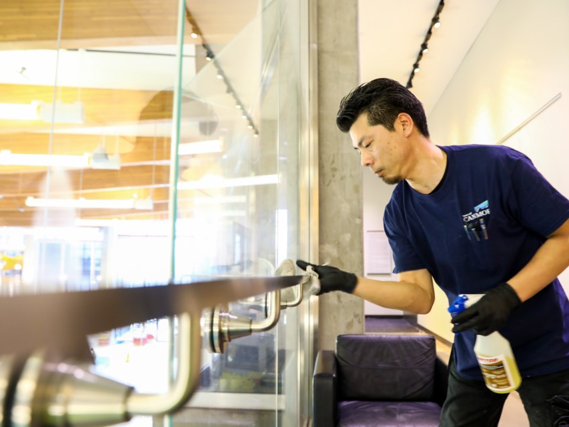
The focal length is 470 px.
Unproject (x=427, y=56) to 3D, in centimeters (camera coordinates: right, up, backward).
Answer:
(198, 218, -652)

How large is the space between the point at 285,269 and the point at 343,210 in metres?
2.04

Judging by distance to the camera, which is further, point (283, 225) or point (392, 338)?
point (392, 338)

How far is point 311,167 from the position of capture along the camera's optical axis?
3.24 m

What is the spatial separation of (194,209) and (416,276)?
3.11 feet

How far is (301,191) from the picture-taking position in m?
2.96

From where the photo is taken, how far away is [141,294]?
0.22 m

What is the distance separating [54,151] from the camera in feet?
2.55

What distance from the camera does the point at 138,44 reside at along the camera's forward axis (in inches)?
42.1

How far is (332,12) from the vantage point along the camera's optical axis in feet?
11.8

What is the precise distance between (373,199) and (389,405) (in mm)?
8715

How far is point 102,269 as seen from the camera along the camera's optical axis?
0.67 meters

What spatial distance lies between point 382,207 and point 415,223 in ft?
31.9

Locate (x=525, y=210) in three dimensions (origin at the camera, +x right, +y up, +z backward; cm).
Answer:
(68, 1, -133)

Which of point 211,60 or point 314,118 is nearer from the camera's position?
point 211,60

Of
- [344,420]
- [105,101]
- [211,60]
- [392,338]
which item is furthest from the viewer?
[392,338]

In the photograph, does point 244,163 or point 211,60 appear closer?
point 211,60

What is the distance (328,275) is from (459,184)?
488mm

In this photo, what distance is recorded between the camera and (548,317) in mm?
1358

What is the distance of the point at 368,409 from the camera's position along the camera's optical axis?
2.68 meters

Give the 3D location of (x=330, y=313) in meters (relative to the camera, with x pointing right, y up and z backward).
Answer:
(0.33, -0.71, -3.32)

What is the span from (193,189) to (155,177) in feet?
0.30

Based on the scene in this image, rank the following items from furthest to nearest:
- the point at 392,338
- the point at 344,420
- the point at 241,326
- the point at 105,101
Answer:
1. the point at 392,338
2. the point at 344,420
3. the point at 105,101
4. the point at 241,326
